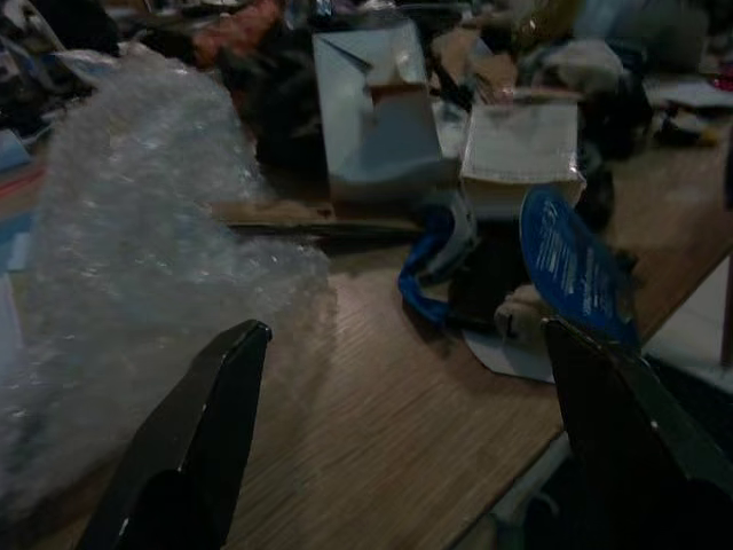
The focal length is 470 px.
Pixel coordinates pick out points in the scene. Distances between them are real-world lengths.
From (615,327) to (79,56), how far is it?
370 mm

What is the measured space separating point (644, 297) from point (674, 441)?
191 millimetres

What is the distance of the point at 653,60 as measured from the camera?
481mm

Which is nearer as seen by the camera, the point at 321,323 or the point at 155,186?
the point at 155,186

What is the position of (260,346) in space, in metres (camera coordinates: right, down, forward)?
(-0.025, 0.017, 0.103)

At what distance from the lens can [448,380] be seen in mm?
193

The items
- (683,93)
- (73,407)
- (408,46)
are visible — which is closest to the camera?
(73,407)

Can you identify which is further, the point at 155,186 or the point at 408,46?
the point at 408,46

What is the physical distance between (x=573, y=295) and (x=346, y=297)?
0.105 metres

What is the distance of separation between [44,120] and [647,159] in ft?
1.805

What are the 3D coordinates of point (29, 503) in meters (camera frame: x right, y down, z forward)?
(-0.113, 0.077, 0.153)

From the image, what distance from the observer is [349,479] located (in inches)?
6.39

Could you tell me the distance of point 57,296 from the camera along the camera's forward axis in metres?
0.148

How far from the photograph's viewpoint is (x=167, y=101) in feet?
0.798

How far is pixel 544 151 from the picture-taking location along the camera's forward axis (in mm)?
292

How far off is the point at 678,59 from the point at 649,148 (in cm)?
19.6

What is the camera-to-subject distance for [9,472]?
0.144 m

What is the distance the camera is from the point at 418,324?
0.219 meters

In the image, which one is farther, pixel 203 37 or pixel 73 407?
pixel 203 37

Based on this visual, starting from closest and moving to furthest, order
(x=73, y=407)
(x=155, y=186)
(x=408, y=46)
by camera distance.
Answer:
1. (x=73, y=407)
2. (x=155, y=186)
3. (x=408, y=46)

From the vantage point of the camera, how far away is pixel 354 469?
0.165 meters

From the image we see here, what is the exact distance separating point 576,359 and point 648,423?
25mm

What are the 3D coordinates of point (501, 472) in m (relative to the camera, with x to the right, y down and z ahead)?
(0.046, 0.071, 0.165)
